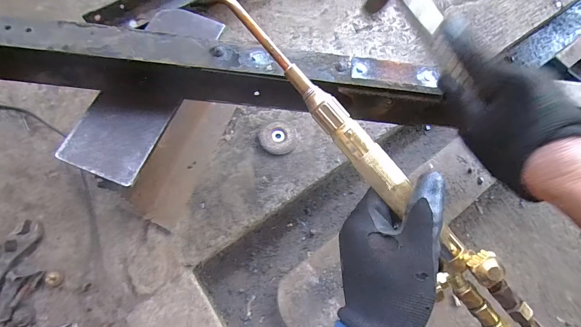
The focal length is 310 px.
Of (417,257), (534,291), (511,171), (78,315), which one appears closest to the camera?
(417,257)

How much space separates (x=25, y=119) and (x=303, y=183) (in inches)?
27.41

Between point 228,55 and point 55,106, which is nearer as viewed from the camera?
point 228,55

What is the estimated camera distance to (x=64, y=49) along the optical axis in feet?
1.309

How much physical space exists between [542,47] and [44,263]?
153.5cm

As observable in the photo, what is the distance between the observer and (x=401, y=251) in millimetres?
241

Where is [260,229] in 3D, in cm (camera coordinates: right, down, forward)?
(-7.5, 16.6, 77.6)

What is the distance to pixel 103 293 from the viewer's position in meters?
0.628

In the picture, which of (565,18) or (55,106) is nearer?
(55,106)

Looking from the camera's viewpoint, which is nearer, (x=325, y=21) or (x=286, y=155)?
(x=286, y=155)

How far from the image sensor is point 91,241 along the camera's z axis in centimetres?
66.6

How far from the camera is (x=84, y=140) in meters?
0.462

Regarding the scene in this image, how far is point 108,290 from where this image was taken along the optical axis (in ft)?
2.059

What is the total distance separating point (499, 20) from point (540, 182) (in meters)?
0.867

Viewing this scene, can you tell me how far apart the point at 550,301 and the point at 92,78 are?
110.9 centimetres

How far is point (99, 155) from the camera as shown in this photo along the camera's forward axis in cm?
45.5

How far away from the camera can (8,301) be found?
0.611m

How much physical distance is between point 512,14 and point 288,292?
997 mm

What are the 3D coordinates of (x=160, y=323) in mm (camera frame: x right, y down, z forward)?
(-257, 315, 610)

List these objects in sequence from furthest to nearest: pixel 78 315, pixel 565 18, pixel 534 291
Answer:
pixel 565 18 → pixel 534 291 → pixel 78 315

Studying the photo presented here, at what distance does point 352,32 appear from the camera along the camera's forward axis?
87.4cm

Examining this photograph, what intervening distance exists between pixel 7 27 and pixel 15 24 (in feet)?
0.037

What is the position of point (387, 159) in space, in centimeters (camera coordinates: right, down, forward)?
(8.4, -0.4, 26.9)
